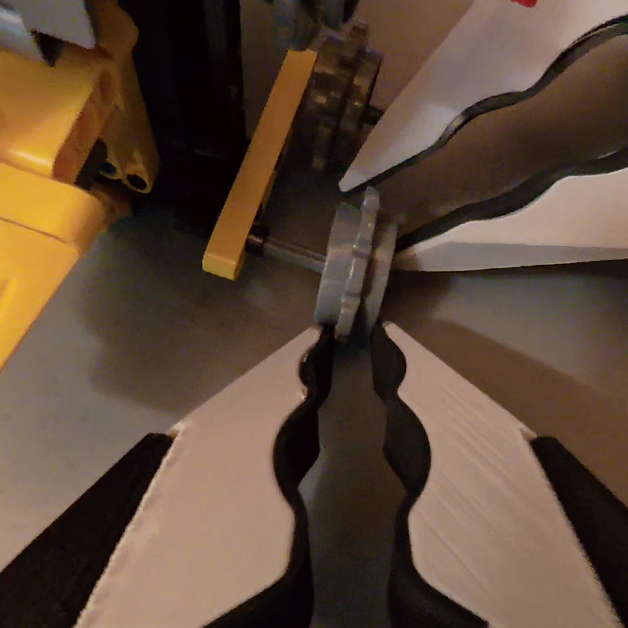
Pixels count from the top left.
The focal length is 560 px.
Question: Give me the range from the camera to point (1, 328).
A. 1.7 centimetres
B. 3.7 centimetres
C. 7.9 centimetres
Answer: C.

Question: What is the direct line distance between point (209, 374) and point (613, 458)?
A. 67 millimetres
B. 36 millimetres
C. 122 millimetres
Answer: C.

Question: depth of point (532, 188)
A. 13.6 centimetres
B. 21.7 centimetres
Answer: A.

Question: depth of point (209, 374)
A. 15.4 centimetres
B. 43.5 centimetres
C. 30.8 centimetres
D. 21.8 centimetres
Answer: A.

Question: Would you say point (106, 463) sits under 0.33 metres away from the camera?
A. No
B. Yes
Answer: B.

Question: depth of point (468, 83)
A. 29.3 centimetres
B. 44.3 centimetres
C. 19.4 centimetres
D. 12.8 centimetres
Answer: D.

